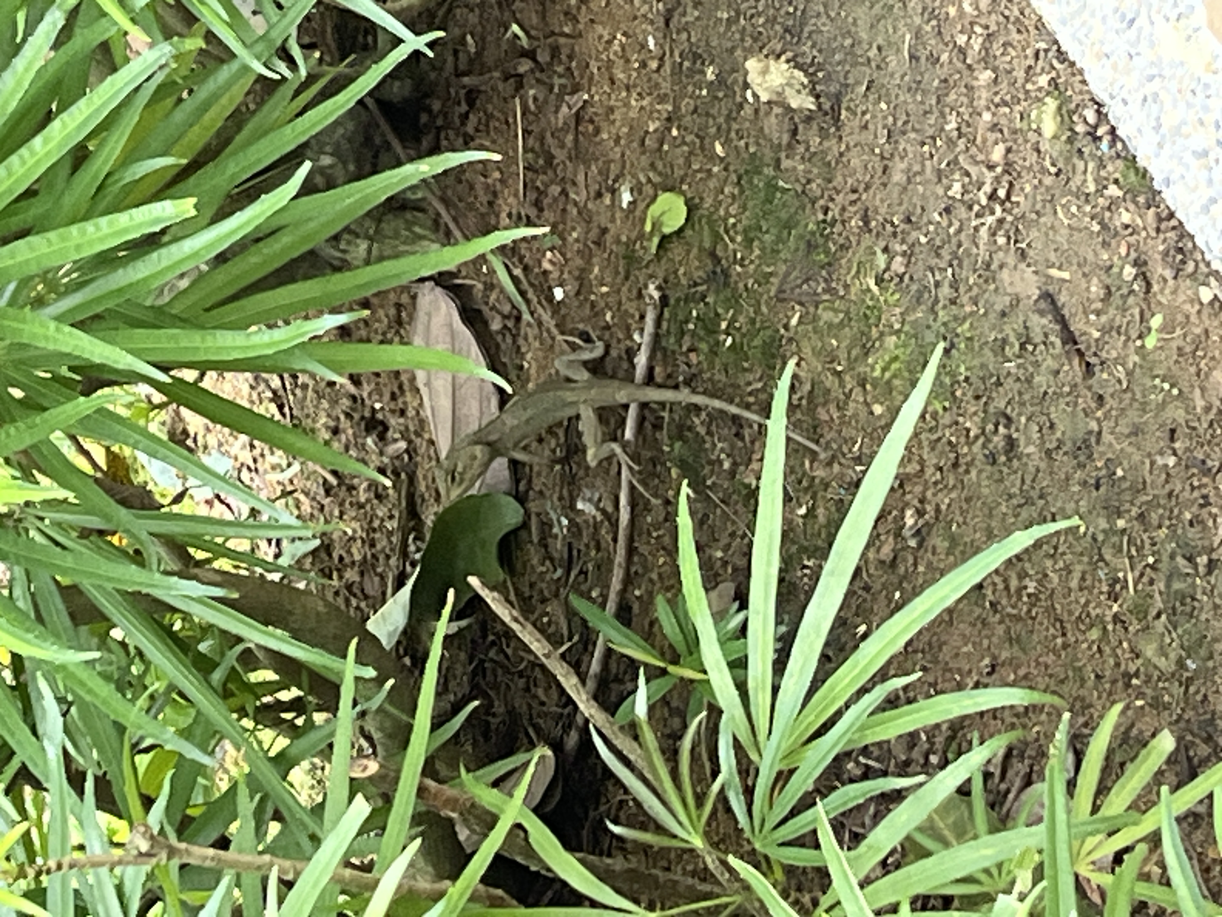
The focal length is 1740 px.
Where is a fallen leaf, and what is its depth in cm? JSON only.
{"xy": [453, 389], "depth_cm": 59.8}
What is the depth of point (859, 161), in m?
0.540
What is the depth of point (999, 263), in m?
0.522
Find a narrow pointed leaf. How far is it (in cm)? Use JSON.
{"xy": [845, 564], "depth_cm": 43.1}
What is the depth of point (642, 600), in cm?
57.7
